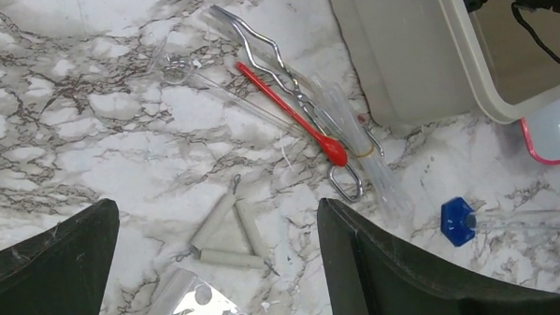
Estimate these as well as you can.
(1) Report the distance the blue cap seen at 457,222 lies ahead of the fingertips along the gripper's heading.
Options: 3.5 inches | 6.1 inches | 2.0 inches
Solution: 6.1 inches
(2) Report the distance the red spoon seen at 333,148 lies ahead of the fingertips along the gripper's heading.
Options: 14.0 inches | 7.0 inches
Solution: 7.0 inches
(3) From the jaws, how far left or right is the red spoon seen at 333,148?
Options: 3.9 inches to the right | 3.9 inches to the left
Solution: 3.9 inches to the right
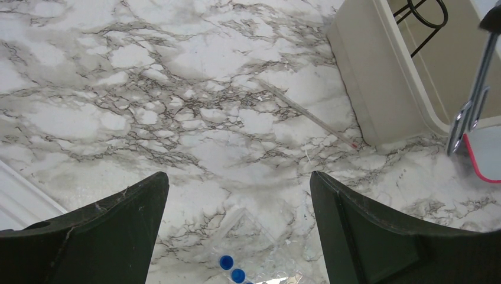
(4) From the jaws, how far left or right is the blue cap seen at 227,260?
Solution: 0.7 inches to the left
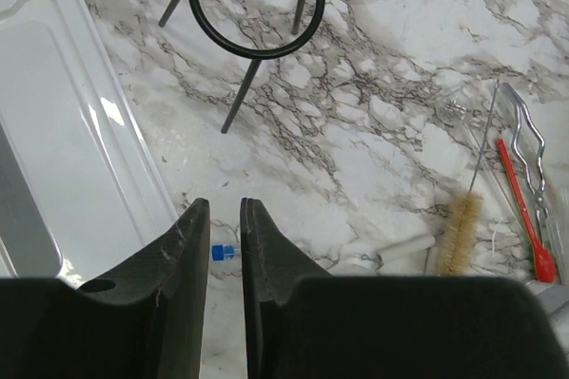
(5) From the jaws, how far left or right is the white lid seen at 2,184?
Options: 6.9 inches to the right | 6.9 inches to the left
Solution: 6.9 inches to the left
